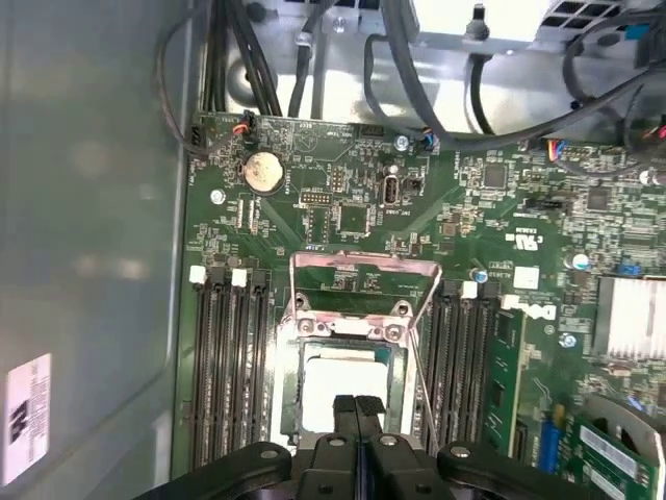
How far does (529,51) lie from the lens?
23.5 cm

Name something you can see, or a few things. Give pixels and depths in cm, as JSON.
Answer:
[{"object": "green motherboard", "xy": [354, 219], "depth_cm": 22.3}]

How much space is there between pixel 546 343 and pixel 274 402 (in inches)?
6.08

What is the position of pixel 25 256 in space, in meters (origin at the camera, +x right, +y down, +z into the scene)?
(-0.079, 0.000, 0.106)

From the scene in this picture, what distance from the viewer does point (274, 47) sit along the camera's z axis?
0.234 m

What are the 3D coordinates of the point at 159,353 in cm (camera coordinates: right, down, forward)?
(-8.6, 4.9, 20.6)

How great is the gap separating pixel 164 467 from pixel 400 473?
0.183 m

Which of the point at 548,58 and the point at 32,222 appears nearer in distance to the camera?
the point at 32,222

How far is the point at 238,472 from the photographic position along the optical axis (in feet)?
0.307

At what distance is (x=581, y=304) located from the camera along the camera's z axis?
22.8 cm

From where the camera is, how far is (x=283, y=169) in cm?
21.8

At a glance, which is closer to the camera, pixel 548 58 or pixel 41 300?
pixel 41 300

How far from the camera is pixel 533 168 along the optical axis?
0.735 feet

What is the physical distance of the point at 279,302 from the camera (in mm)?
224

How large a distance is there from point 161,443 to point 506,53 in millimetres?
244

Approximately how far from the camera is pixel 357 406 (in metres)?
0.139

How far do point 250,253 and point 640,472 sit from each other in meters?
0.199

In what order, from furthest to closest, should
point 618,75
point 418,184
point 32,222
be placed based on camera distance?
point 618,75 → point 418,184 → point 32,222
